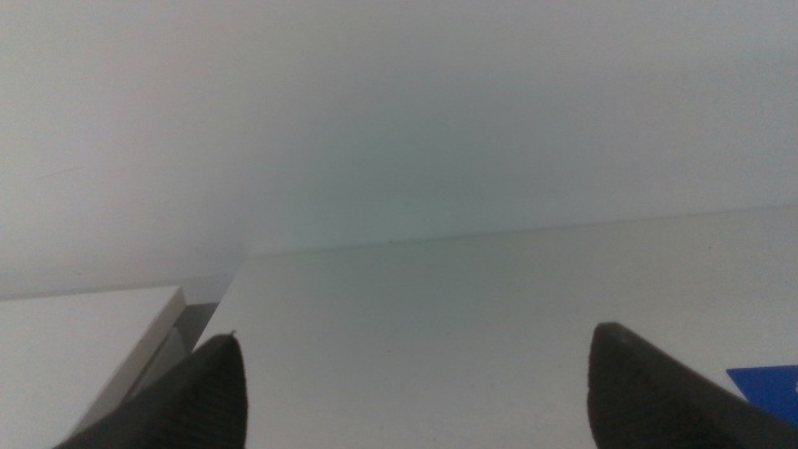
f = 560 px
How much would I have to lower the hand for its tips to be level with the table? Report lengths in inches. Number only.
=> 8.0
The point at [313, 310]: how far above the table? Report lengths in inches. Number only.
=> 0.0
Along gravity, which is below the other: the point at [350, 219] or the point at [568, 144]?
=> point at [350, 219]
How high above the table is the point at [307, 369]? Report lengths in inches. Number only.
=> 0.0
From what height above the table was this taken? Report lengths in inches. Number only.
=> 10.9
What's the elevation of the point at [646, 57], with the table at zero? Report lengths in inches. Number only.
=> 7.1
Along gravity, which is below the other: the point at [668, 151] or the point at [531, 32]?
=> point at [668, 151]
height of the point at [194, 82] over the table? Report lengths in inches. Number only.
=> 8.1
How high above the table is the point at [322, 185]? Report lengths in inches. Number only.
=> 3.1
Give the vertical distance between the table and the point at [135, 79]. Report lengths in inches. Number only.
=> 8.5
